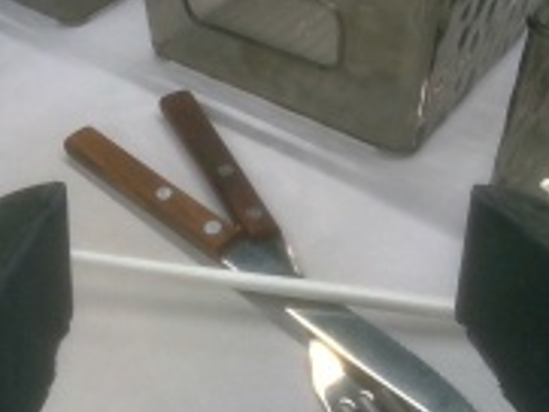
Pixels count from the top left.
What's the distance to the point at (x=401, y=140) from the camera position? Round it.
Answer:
28cm
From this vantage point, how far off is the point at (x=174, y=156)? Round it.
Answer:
29cm
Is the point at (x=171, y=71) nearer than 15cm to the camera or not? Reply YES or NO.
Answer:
NO
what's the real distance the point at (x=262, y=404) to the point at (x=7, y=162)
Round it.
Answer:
16cm
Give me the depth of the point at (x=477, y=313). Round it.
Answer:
10cm
